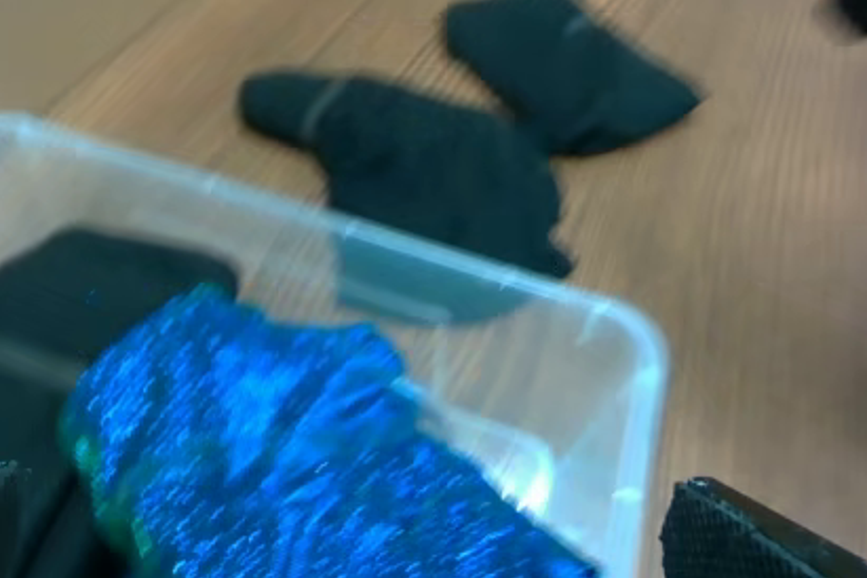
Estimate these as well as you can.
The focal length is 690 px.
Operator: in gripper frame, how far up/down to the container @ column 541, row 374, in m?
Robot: down 0.138 m
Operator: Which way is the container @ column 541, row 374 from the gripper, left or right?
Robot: right
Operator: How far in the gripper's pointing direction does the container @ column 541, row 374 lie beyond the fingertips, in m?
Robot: 0.222 m
